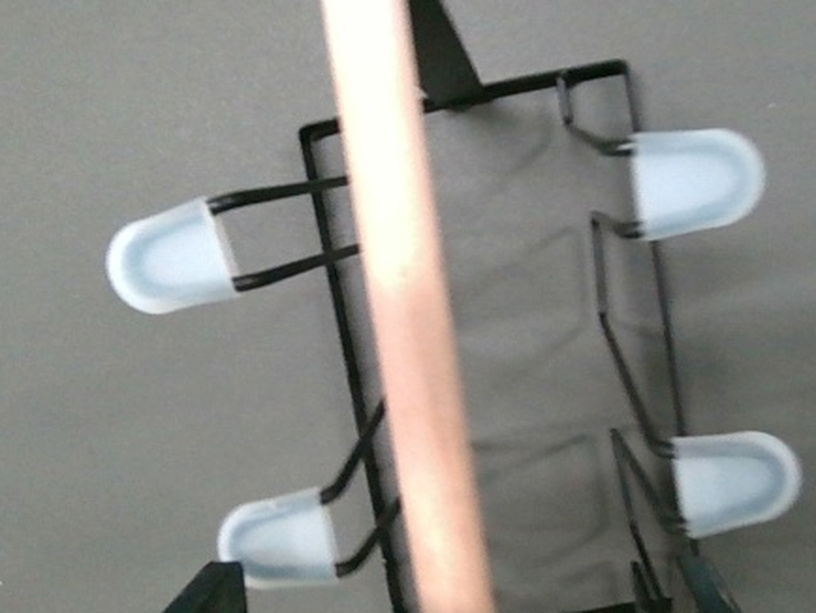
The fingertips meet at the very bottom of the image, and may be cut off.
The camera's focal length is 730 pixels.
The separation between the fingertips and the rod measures 5 inches.
